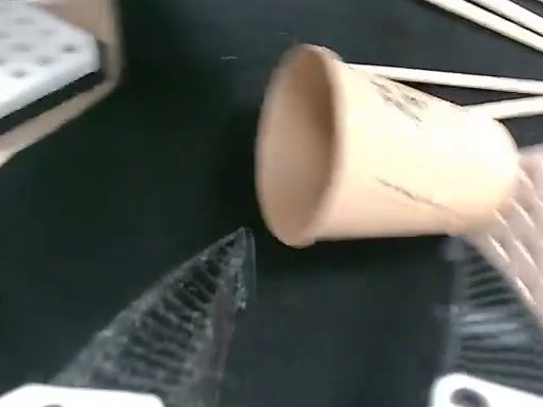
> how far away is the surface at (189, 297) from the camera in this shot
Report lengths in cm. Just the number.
10.7
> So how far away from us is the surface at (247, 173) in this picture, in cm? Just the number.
20.5
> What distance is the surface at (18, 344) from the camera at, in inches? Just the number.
7.3
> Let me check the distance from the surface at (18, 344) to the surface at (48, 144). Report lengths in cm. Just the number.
7.5
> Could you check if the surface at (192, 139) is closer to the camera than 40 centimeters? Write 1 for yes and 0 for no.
1
